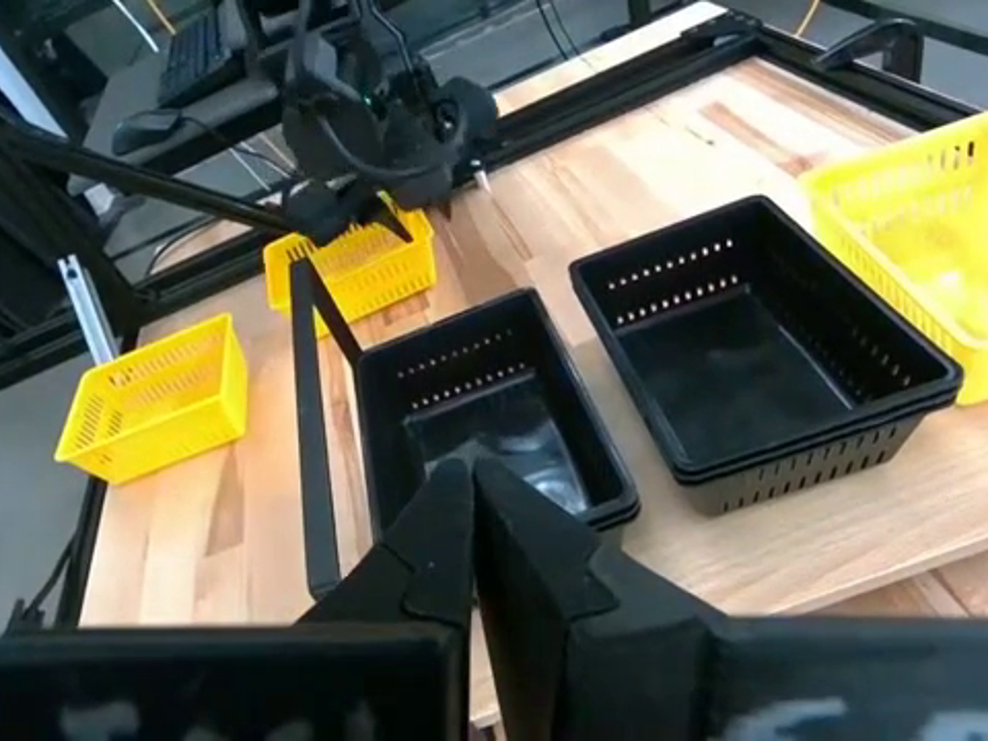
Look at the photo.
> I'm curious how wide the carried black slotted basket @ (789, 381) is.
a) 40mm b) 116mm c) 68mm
b
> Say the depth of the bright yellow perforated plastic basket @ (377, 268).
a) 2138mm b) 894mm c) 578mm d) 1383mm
c
